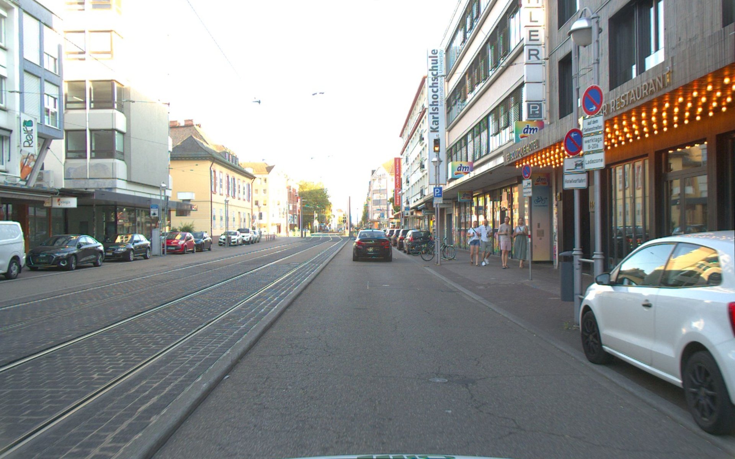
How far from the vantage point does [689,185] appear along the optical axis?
1317cm

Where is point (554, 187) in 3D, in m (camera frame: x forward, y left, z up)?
(21.53, -6.31, 1.26)

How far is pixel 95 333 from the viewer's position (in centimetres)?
897

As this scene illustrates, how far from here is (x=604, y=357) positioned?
6.97 m

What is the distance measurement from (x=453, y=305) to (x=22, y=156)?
2580 centimetres

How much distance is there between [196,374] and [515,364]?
350 centimetres

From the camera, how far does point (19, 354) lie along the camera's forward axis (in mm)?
7407

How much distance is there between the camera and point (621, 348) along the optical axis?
6.42 m

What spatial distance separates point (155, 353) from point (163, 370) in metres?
1.05

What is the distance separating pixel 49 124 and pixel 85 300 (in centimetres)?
2348

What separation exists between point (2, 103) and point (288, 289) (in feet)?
73.4

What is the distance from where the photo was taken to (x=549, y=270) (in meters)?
20.5

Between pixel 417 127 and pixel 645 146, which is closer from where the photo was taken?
pixel 645 146

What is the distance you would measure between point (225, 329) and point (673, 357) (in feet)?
19.8

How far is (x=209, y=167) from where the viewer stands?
66.8 metres

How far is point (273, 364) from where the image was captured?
22.9 ft

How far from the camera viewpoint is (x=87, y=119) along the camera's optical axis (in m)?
42.0

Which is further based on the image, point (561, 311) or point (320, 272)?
point (320, 272)

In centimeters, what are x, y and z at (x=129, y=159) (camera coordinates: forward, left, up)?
(4389, 1733, 449)

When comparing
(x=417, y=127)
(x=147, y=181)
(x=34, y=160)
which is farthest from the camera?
(x=417, y=127)

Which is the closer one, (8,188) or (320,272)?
(320,272)

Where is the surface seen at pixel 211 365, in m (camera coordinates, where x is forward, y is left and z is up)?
(6.54, 1.71, -1.41)

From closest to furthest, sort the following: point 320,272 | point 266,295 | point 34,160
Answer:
point 266,295 < point 320,272 < point 34,160
